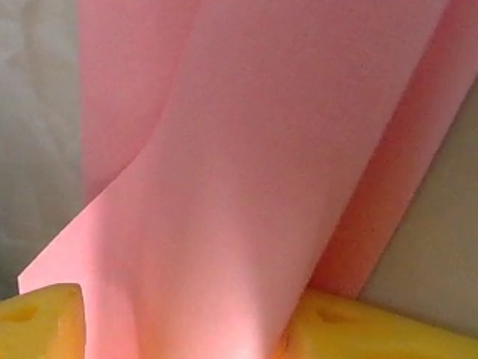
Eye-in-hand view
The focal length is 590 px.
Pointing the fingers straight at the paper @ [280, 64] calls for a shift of one centimetre to the right and four centimetres up.
